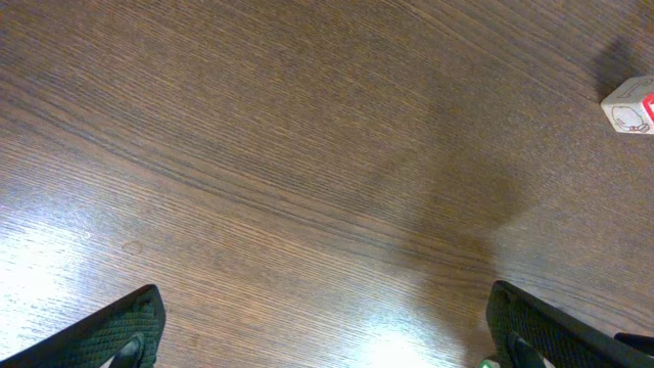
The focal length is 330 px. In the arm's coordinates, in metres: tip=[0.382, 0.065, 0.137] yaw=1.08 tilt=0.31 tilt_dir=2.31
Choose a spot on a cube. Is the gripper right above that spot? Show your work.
Cube: at (627, 105)
Spot straight below the gripper: (304, 196)
Offset right in the picture ≈ 0.227 m
Offset up in the picture ≈ 0.068 m
Picture right, in the arm's axes = (cos(yaw), sin(yaw)) = (cos(1.08), sin(1.08)) = (0.471, 0.882)
Picture up, in the arm's axes = (-sin(yaw), cos(yaw)) = (-0.882, 0.471)
Move = offset right * picture right + offset up * picture up = 0.227 * (0.471, 0.882) + 0.068 * (-0.882, 0.471) = (0.047, 0.232) m
Goal = tip + move = (0.382, 0.065) + (0.047, 0.232) = (0.429, 0.297) m
Length of the move = sqrt(0.047^2 + 0.232^2) = 0.237 m
Lined up (within 0.02 m)? 0.237 >= 0.02, so no
